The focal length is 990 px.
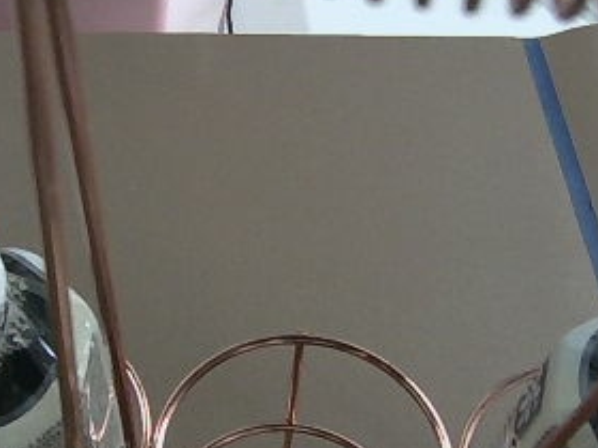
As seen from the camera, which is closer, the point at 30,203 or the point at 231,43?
the point at 30,203

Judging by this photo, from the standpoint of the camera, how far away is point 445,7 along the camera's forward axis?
775 millimetres

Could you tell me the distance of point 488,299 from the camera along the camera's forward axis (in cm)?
46.4

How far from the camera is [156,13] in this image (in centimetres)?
68.5

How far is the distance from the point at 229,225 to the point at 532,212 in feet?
0.497

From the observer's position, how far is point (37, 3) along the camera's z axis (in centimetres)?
10.5

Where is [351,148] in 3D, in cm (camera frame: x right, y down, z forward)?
(2.7, -3.9, 52.1)

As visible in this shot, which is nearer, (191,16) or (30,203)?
(30,203)

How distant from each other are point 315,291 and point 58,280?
32.9 centimetres

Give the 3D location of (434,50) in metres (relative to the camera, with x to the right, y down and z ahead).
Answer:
(0.077, -0.099, 0.577)

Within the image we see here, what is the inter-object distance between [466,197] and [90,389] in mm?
310

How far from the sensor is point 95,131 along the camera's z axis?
514mm

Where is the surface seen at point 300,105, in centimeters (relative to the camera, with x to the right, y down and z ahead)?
(0.0, -6.3, 53.8)

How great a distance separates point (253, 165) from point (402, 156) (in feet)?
0.255

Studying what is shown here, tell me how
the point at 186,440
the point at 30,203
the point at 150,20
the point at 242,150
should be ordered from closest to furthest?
the point at 186,440, the point at 30,203, the point at 242,150, the point at 150,20

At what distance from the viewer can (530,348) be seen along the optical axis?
0.448 meters

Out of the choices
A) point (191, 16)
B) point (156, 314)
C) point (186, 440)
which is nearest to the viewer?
point (186, 440)

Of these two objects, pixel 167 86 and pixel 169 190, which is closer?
pixel 169 190

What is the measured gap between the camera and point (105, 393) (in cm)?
24.4

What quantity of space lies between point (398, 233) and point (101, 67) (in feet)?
0.625

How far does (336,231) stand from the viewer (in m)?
0.484

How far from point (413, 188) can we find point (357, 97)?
0.071 m

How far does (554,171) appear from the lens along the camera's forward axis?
0.521 meters
